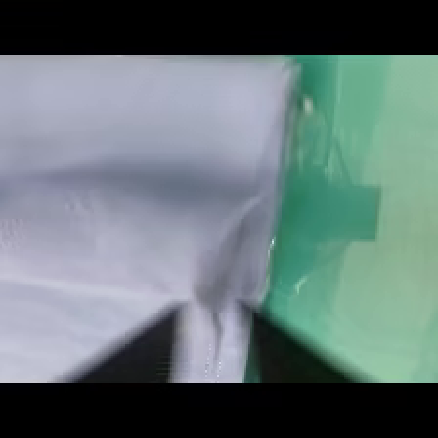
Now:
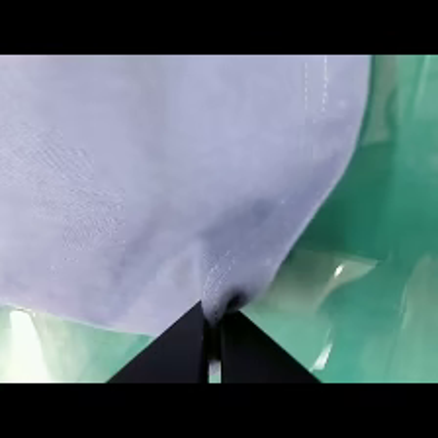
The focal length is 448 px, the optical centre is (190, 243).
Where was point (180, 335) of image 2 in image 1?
on the gripper
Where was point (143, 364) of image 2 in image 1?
on the gripper
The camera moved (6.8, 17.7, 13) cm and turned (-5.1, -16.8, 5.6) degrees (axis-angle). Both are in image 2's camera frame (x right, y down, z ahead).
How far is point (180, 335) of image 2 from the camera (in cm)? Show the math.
In image 1: it moves with the camera, so can't triangulate
Estimated depth ≈ 13.2 cm
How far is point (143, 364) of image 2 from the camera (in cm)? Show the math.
In image 1: it moves with the camera, so can't triangulate
Estimated depth ≈ 11.3 cm
